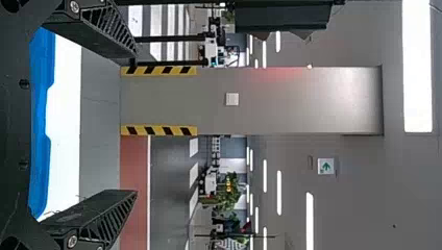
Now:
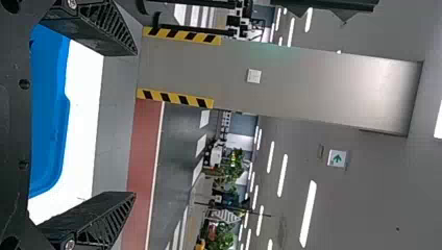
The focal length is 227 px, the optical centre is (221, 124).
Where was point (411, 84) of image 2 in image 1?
[375, 87]
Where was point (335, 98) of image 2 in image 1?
[310, 109]
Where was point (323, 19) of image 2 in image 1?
[292, 39]
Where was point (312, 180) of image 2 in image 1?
[307, 192]
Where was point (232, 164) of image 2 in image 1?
[228, 188]
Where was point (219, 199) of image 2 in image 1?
[220, 228]
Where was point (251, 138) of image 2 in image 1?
[244, 159]
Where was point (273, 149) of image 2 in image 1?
[266, 167]
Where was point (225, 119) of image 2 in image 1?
[215, 144]
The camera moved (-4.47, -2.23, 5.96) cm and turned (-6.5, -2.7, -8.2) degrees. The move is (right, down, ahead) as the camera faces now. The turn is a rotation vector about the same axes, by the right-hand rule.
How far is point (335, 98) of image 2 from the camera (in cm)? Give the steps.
Same point in image 1: (310, 109)
Lens distortion: small
With the camera's turn undone = (310, 109) rotated by (6.5, 2.7, 8.2) degrees = (327, 96)
Shift in x = 327 - 335 = -8 px, too small to triangulate
Estimated depth ~ 215.4 cm
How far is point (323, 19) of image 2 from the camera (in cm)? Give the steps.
Same point in image 1: (292, 39)
Lens distortion: small
With the camera's turn undone = (292, 39) rotated by (6.5, 2.7, 8.2) degrees = (322, 19)
Shift in x = 322 - 323 = -1 px, too small to triangulate
Estimated depth ~ 496.5 cm
